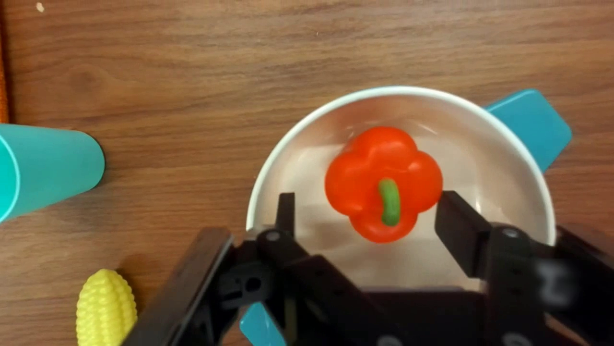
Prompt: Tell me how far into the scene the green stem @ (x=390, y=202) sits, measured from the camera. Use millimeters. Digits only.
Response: 153

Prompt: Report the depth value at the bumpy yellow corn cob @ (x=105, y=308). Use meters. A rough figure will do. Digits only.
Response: 0.21

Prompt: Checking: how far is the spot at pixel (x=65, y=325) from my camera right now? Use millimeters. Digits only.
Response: 249

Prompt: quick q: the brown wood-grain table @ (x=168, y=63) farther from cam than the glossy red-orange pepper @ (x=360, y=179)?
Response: Yep.

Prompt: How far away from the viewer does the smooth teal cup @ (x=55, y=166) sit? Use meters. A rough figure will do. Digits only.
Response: 0.18

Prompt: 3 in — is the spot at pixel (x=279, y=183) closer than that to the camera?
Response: Nope.

